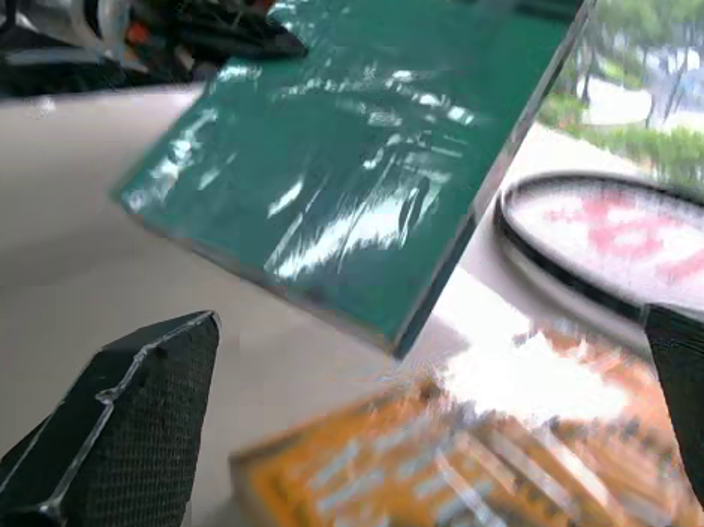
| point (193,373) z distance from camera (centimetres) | 9.3 |
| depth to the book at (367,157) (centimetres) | 25.8 |
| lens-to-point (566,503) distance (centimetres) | 20.4 |
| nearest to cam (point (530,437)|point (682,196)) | point (530,437) |
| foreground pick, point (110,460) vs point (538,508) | point (110,460) |
